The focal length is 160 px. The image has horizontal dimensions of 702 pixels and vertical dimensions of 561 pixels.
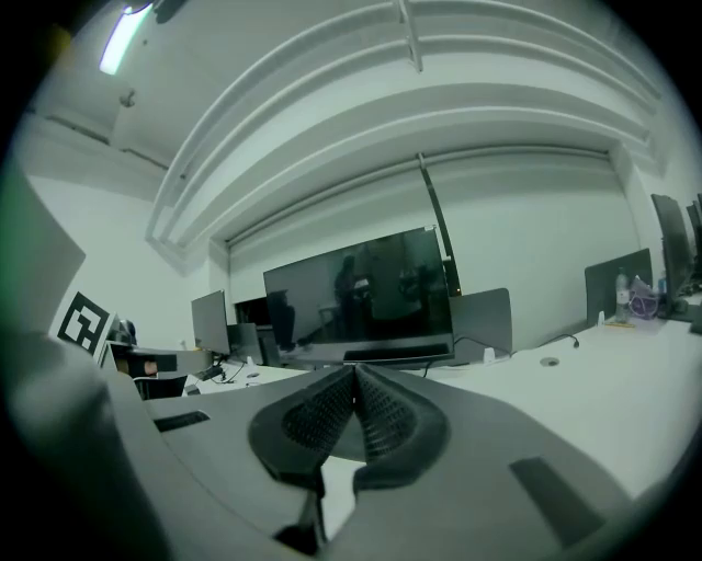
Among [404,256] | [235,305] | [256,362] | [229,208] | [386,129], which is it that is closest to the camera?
[404,256]

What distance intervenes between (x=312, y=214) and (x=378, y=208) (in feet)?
1.562

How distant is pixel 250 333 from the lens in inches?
33.71

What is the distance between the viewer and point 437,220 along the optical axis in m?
0.821

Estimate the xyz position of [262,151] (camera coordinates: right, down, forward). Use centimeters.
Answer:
(-60.4, -87.7, 86.8)

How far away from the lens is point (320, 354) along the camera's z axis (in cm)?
53.9

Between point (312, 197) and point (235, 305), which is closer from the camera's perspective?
point (312, 197)

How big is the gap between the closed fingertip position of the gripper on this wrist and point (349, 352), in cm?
43.0

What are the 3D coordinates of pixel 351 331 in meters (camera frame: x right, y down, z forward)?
(-0.004, 0.151, 0.499)

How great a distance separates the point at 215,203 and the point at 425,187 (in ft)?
5.321

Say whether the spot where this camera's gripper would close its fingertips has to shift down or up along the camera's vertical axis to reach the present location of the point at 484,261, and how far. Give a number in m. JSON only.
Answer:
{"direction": "up", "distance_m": 0.161}

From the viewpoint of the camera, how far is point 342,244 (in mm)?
1018

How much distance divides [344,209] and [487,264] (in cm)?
88.3

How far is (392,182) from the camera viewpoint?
3.006 ft

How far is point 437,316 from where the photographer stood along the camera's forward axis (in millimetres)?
416

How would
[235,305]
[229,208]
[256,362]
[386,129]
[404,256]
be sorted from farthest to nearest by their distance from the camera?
[235,305]
[229,208]
[256,362]
[386,129]
[404,256]

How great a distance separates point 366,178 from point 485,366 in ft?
3.695

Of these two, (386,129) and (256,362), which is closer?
(386,129)

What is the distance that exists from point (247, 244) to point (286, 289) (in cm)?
112.9

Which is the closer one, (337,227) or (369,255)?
(369,255)

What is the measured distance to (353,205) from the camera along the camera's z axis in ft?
3.281

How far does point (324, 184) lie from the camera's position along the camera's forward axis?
3.315 ft

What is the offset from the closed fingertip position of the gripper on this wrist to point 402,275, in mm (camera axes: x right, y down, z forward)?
(141, -72, 341)

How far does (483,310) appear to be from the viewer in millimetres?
472

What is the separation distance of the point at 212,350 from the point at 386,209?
142.7cm

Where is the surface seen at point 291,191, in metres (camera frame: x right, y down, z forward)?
(-0.417, -0.617, 1.010)

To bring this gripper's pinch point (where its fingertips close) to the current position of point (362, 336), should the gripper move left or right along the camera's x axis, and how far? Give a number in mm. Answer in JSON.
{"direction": "right", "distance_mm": 36}
